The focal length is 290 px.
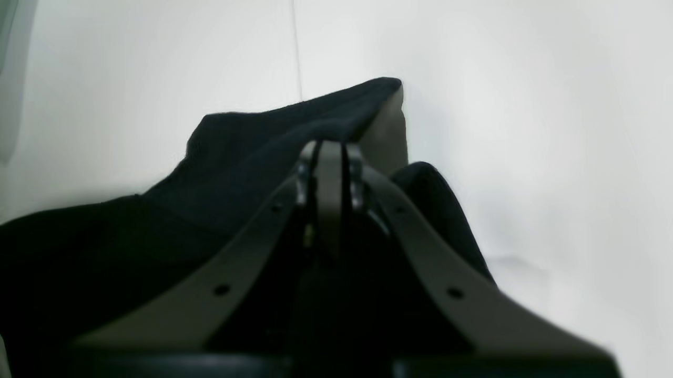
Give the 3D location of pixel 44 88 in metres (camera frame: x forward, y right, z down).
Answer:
(0.368, -0.381, -0.131)

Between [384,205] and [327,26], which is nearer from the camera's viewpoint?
[384,205]

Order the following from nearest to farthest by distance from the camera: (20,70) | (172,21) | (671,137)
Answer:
(671,137), (172,21), (20,70)

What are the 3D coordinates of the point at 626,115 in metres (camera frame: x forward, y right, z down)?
(0.155, 0.159, -0.040)

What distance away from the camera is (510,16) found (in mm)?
179

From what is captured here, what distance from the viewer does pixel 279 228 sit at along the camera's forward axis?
0.078 metres

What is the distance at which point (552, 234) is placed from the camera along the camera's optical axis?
165 mm

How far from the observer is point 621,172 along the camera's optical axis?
0.155 metres

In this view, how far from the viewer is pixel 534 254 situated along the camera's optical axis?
168mm

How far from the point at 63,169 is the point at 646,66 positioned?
535 millimetres

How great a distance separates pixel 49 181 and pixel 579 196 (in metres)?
0.531

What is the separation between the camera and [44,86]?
36.9cm

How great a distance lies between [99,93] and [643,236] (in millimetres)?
488

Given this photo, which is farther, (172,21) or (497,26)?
(172,21)

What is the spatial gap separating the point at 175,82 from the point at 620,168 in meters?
0.350

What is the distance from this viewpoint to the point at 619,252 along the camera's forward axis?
0.506ft

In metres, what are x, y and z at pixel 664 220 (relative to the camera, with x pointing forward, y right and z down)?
(0.148, 0.171, 0.016)

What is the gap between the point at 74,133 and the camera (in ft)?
1.111

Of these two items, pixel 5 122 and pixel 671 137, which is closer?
pixel 671 137

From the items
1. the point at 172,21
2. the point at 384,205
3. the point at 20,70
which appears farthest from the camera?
the point at 20,70

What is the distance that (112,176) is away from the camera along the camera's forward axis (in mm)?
309

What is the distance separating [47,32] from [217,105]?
32.7 cm
